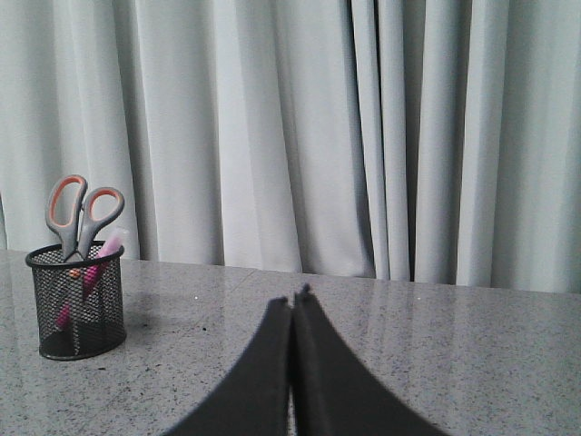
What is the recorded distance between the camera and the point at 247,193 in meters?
0.700

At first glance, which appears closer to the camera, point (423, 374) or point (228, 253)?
point (423, 374)

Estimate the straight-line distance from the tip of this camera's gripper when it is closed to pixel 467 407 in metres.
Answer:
0.298

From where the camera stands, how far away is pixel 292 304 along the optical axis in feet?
1.742

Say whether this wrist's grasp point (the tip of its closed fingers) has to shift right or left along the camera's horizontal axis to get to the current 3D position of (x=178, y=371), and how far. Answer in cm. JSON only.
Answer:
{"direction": "left", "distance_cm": 10.5}

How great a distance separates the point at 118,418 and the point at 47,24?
2.300 ft

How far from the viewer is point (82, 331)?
0.440 m

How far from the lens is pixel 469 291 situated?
609 millimetres

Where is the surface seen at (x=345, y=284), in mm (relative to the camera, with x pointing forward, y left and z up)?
(630, -73, -108)

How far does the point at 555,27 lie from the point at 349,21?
10.52 inches

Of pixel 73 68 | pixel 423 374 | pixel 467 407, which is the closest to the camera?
pixel 467 407

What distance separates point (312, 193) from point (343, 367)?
63.5 centimetres

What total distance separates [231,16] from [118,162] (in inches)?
11.94

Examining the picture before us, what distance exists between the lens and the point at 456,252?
0.658 metres

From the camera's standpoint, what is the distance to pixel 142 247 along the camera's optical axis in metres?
0.792

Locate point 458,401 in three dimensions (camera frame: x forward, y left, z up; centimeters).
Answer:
(35.8, -13.2, -15.4)

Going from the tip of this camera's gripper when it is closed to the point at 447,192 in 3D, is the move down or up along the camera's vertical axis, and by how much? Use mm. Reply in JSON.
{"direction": "up", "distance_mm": 56}

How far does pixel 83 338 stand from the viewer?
441 millimetres

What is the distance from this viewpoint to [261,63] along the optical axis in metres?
0.657

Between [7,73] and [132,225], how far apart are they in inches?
13.10

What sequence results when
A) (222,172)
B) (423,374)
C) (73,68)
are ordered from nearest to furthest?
1. (423,374)
2. (222,172)
3. (73,68)

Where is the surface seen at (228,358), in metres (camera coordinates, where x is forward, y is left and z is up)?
(0.429, 0.063, -0.144)

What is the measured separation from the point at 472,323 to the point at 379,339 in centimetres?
11.9

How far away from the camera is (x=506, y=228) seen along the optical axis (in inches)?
25.40

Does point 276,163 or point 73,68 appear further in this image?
point 73,68

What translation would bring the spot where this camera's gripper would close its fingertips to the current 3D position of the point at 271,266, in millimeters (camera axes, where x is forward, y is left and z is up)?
(593, 36, -61)

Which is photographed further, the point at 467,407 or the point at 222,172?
the point at 222,172
